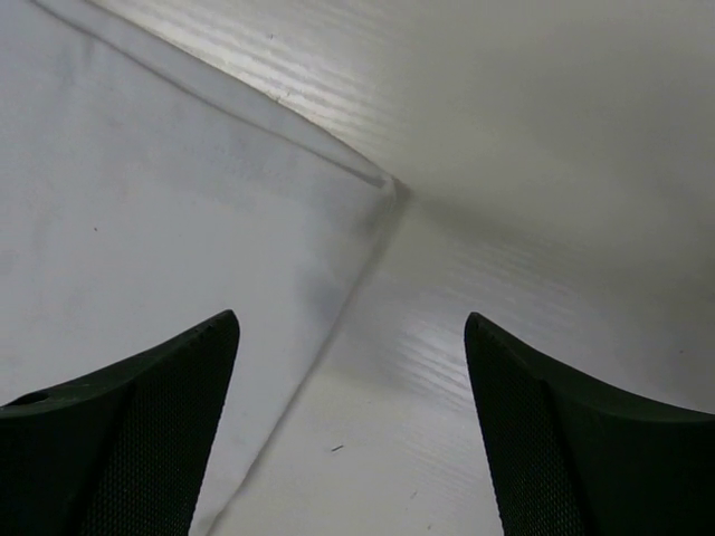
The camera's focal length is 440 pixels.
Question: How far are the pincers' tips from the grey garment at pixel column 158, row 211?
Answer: 0.103 m

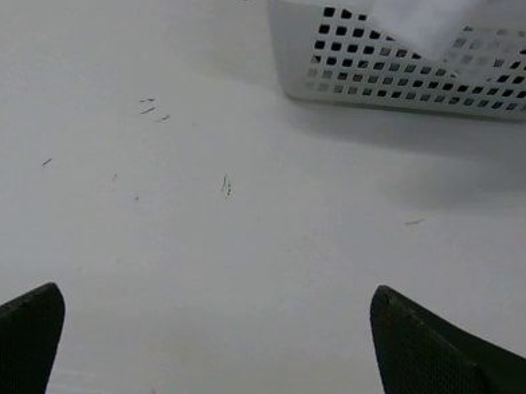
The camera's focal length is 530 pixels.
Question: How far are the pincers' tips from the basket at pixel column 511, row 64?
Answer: 0.287 m

